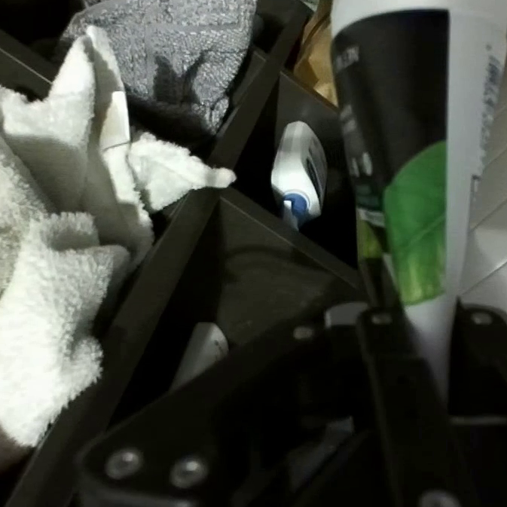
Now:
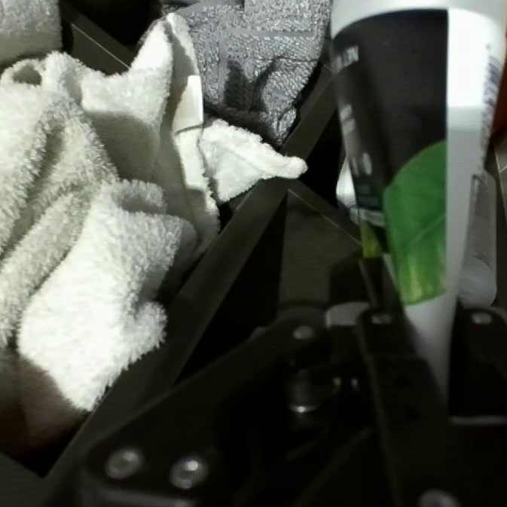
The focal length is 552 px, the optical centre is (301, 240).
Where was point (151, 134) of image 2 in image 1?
[77, 155]
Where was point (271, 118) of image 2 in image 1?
[203, 109]
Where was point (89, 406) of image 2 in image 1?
[33, 442]
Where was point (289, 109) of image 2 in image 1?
[221, 98]
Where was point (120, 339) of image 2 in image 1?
[58, 381]
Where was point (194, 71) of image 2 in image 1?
[118, 86]
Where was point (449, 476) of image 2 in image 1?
on the gripper
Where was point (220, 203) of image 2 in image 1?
[153, 212]
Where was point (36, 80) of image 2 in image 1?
out of view
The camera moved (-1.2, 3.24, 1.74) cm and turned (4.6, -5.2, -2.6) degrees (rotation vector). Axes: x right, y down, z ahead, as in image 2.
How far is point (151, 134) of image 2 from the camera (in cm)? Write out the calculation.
Same point in image 1: (77, 155)
Lens distortion: small
Corrected for the turn = (77, 155) rotated by (-4.6, 5.2, 2.6) degrees = (138, 193)
Disparity in y = 193 - 134 = 59 px
Pixels from centre = 193 - 240 = -47 px
Depth = (focal length * move down - pixels from centre * move ahead) / disparity = (552 * 3.24 - (-47) * 1.74) / 59 = (1788.48 - (-81.78)) / 59 = 1870.26 / 59 = 31.7 cm
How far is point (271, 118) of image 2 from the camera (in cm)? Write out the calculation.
Same point in image 1: (203, 109)
Lens distortion: small
Corrected for the turn = (203, 109) rotated by (-4.6, 5.2, 2.6) degrees = (260, 153)
Disparity in y = 153 - 118 = 35 px
Pixels from centre = 153 - 240 = -87 px
Depth = (focal length * move down - pixels from centre * move ahead) / disparity = (552 * 3.24 - (-87) * 1.74) / 35 = (1788.48 - (-151.38)) / 35 = 1939.86 / 35 = 55.4 cm
